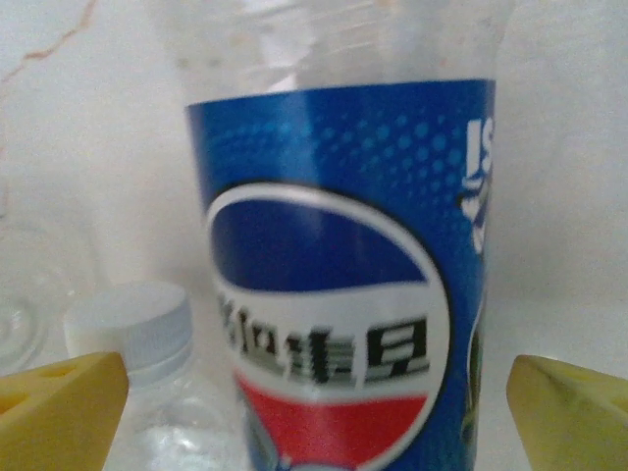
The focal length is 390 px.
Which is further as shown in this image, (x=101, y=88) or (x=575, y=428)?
(x=101, y=88)

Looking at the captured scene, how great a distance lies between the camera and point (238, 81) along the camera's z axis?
11.0 cm

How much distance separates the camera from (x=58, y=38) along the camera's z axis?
11.9 cm

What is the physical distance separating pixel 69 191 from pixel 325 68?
0.100 m

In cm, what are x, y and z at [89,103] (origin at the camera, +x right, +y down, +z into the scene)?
(-7.2, -4.3, 12.4)

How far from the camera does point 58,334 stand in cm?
16.0

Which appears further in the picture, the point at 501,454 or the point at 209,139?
the point at 501,454

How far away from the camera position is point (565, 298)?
10.6 cm

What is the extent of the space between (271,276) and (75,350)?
0.080 m

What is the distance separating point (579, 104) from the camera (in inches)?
3.61

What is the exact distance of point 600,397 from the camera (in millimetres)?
70

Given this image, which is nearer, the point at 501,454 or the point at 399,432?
the point at 399,432

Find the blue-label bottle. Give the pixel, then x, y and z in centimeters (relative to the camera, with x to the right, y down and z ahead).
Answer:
(334, 276), at (0.3, 0.6, 5.6)

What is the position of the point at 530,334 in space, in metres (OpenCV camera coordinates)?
(0.064, 0.029, 0.111)

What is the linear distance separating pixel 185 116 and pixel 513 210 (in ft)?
0.321

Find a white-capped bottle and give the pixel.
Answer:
(132, 329)

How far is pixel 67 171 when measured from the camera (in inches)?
5.27

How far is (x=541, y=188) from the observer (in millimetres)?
99
